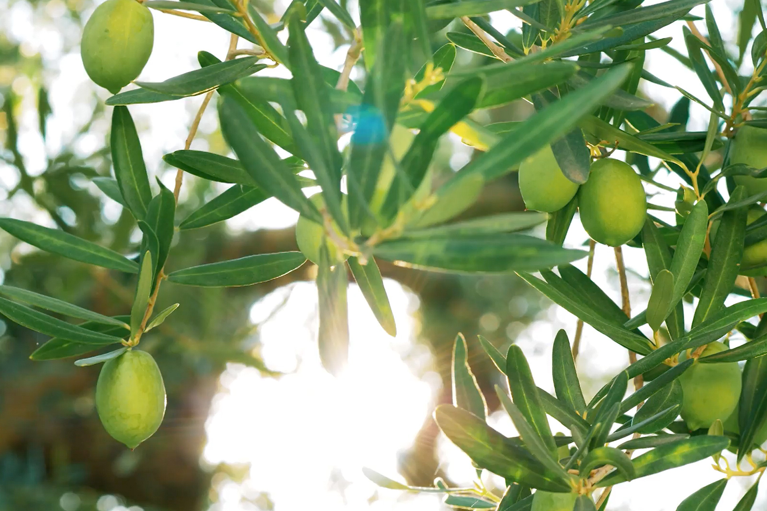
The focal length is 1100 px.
Before the grasp: does the olive fruit @ <130, 397> fit within a 2 inches grip aperture? Reply YES or NO.
Answer:
YES.
Figure out the length of the olive fruit @ <130, 397>. (Unit: inches)
Answer:
1.0 inches.
